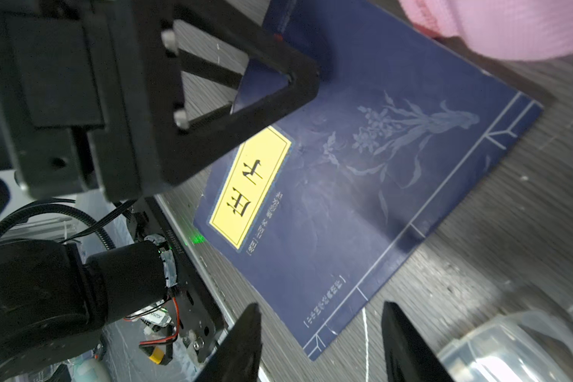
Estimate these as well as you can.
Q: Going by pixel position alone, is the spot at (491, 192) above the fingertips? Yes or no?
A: Yes
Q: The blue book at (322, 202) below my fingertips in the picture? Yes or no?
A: No
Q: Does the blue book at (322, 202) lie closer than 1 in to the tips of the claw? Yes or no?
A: No
